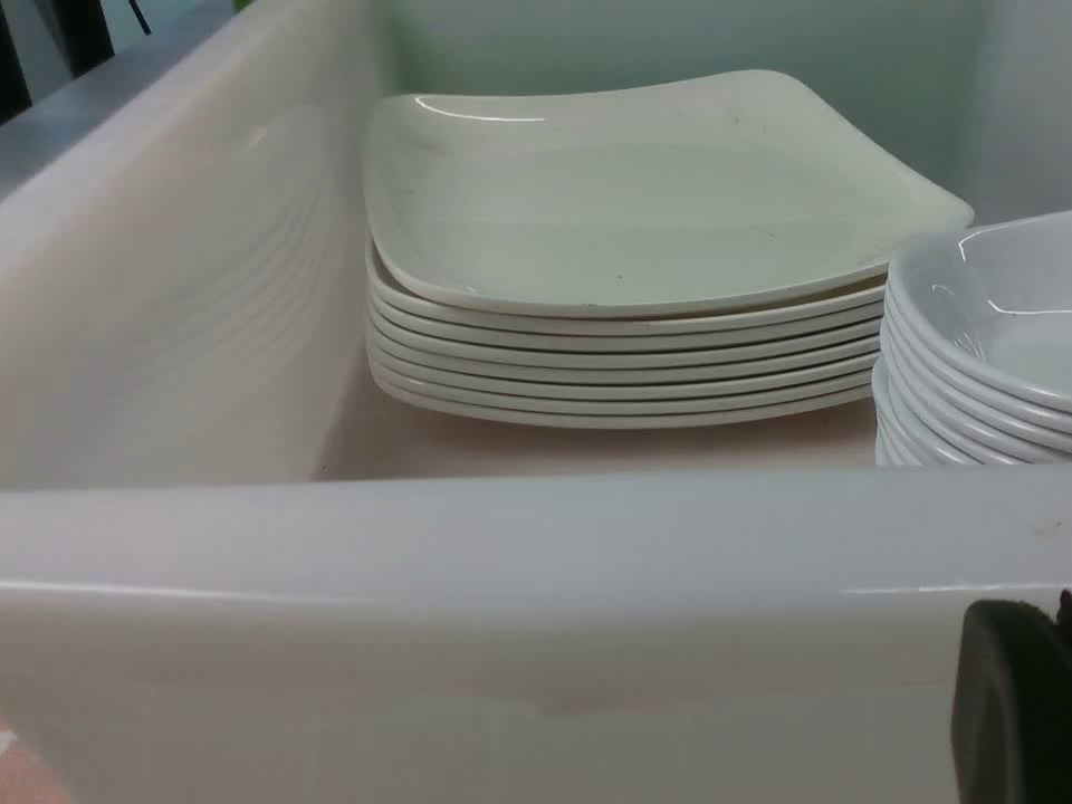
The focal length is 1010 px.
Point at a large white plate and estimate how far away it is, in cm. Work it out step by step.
Location: (691, 197)
Endpoints: (369, 218), (925, 178)
Span in the image = √((925 − 369)² + (218 − 178)²) = 557 px
True span ≈ 23.8 cm
Distance from the camera = focal length × true span ÷ span in the image = 1010 × 23.8 ÷ 557 = 43.2 cm
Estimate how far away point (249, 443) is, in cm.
33.9
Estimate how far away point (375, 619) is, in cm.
13.8
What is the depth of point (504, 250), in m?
0.426
